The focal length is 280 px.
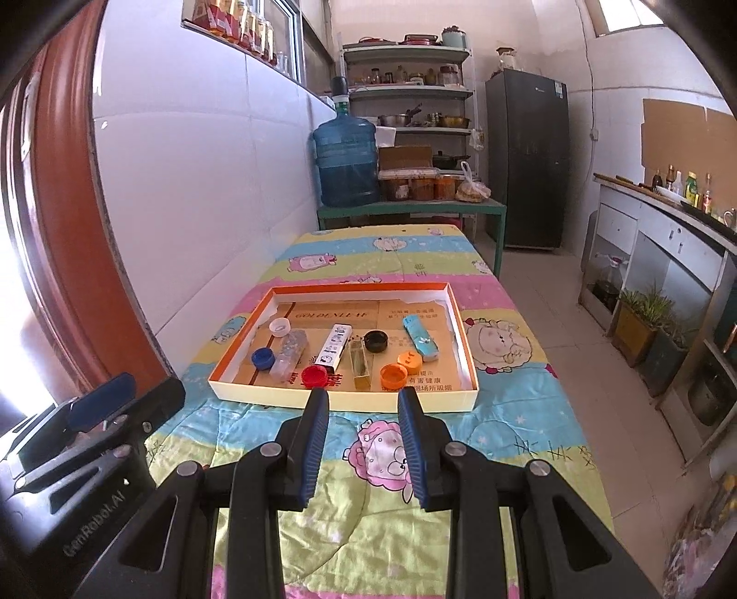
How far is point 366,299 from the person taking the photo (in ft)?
1.53

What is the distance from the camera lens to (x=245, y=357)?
36.9cm

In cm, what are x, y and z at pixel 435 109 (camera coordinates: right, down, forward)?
(59.7, -181.0, 185.0)

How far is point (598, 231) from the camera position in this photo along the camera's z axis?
1060 millimetres

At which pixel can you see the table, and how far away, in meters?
[369, 507], 0.200 meters

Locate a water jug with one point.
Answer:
[346, 157]

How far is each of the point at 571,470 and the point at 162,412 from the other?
323 millimetres

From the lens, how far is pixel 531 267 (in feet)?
5.77

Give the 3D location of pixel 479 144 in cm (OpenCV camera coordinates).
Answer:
(85.7, -133.3, 169.6)

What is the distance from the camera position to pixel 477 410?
272 millimetres

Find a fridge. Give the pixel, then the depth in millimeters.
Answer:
(530,161), 1591 millimeters

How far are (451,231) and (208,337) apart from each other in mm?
694

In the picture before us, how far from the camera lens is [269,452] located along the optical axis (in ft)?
0.25

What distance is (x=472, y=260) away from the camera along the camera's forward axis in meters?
0.59

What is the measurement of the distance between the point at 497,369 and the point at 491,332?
0.08 m

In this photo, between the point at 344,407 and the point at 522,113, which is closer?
the point at 344,407

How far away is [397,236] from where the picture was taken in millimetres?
767

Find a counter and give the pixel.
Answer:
(668, 231)

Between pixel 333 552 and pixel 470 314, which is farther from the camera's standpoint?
pixel 470 314

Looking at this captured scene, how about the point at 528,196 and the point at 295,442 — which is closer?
the point at 295,442

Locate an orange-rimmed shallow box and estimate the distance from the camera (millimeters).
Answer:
(341, 399), 274 millimeters

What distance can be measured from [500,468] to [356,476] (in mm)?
189
